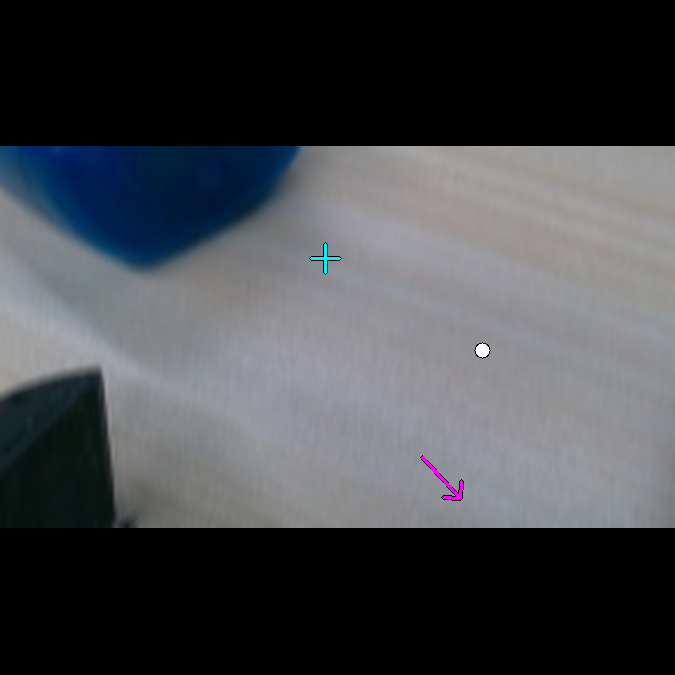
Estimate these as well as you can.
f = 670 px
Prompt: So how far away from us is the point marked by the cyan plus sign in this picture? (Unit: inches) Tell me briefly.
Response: About 4.6 in from the camera.

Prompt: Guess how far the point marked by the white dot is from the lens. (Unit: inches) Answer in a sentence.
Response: It's roughly 4.2 in from the lens.

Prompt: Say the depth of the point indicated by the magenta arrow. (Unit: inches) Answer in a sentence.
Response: The depth is 3.8 in.

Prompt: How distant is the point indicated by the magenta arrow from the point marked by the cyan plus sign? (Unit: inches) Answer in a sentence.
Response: They're about 1.8 in apart.

